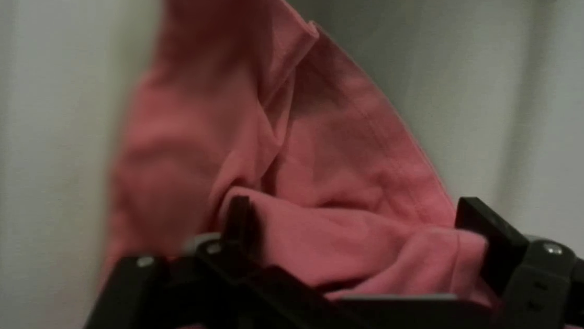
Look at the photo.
Prompt: Relative to the camera, is the point at x=255, y=173 nearer than the point at x=482, y=37?
Response: yes

Prompt: Relative to the camera, is the point at x=64, y=226 nearer than the point at x=273, y=205?
Response: no

Prompt: How far into the scene is the point at x=279, y=116, counting from the camera?
Response: 0.186 meters

